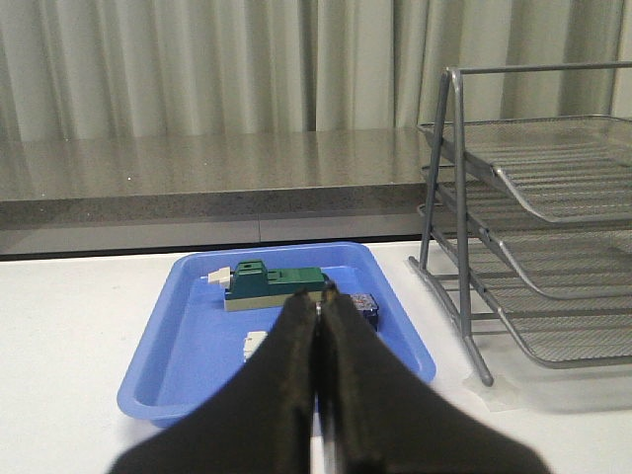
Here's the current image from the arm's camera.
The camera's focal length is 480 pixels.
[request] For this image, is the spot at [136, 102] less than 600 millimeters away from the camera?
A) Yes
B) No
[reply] B
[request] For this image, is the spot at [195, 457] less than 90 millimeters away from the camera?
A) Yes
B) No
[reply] A
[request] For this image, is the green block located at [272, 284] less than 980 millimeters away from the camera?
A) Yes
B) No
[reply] A
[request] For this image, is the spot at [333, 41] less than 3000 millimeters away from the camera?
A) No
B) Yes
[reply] B
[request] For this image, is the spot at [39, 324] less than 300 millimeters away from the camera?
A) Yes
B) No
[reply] B
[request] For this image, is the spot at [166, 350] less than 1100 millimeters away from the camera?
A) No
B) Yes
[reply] B
